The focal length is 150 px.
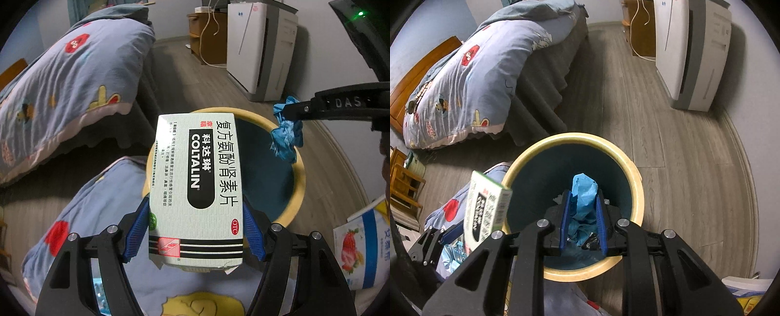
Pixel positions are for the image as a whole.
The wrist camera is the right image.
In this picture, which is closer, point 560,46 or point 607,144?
point 607,144

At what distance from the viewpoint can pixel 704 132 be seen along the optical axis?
0.498 meters

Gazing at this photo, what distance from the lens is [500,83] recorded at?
0.787 feet

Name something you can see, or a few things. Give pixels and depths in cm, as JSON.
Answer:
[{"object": "crumpled blue plastic scrap", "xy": [583, 197], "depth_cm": 11.3}]

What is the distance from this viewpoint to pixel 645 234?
0.217ft

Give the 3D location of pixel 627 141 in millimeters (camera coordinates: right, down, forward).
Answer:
(171, -68, 563)

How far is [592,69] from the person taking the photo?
90.5cm

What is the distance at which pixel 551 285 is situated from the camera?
0.658ft

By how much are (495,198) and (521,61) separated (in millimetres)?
283

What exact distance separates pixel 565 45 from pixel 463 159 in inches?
36.97

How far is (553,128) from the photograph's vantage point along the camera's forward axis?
0.492m

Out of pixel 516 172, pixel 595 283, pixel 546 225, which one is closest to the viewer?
pixel 546 225

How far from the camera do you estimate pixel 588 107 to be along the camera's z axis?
0.707 meters

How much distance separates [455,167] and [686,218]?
4.139ft

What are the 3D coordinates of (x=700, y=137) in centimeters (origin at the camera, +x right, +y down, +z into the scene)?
(50.5, -9.2, 49.1)

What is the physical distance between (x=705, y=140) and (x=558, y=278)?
0.690 metres

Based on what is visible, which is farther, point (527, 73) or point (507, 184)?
point (527, 73)

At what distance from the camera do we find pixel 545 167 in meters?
0.325
